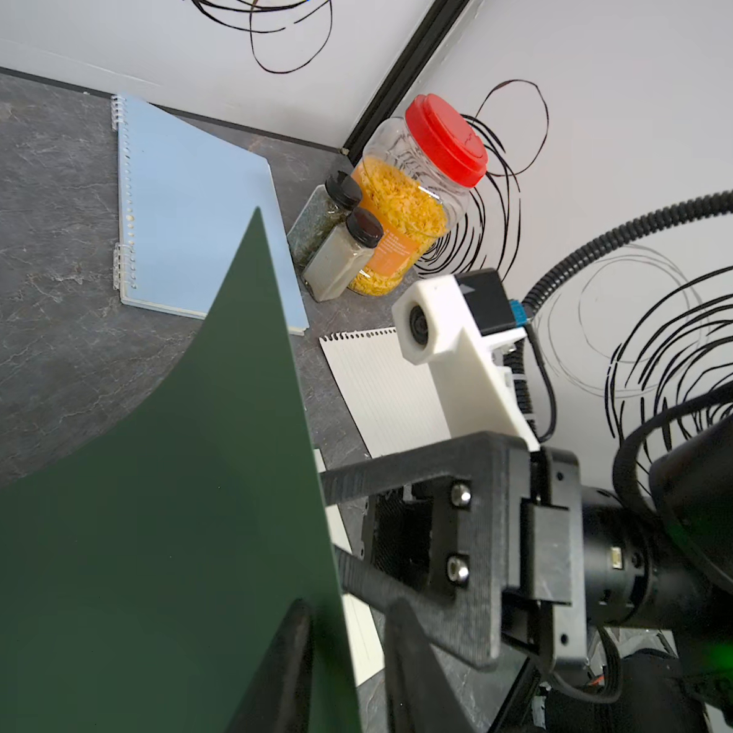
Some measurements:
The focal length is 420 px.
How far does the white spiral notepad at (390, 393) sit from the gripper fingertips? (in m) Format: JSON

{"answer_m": 0.416}

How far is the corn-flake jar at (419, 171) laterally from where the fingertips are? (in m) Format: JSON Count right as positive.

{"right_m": 0.073}

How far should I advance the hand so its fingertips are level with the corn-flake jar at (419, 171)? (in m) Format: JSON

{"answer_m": 0.432}

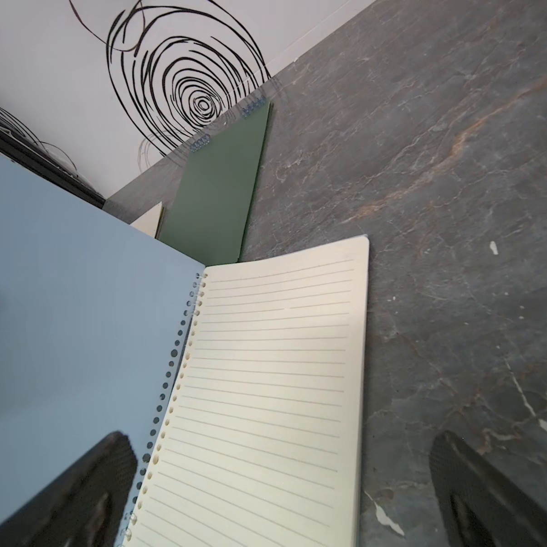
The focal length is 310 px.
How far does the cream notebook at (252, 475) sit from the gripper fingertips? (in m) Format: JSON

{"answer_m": 0.136}

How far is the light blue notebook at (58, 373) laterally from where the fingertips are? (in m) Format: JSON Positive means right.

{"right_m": -0.165}

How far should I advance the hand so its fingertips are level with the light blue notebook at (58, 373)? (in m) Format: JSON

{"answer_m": 0.106}

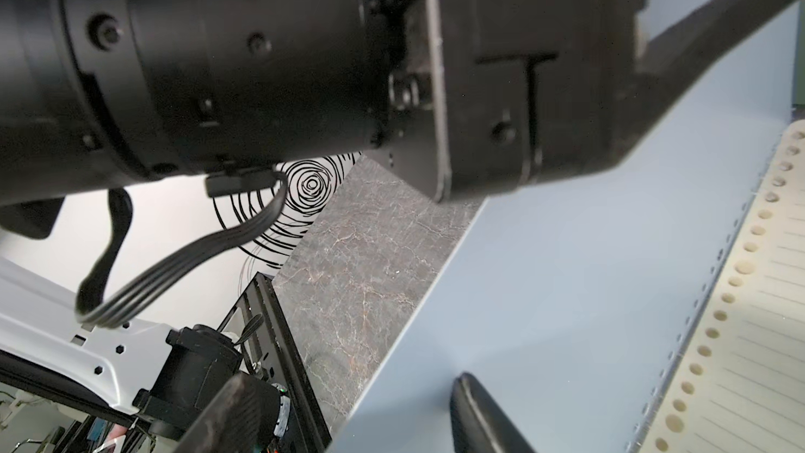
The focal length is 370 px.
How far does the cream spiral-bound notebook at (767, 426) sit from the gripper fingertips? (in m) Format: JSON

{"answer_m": 0.195}

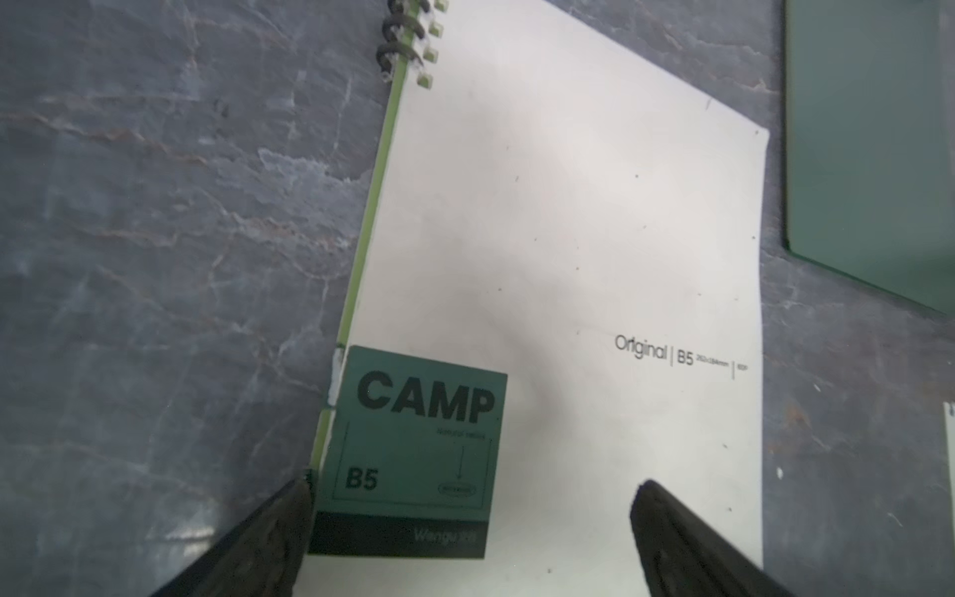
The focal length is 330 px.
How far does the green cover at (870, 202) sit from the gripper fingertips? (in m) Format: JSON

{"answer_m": 0.311}

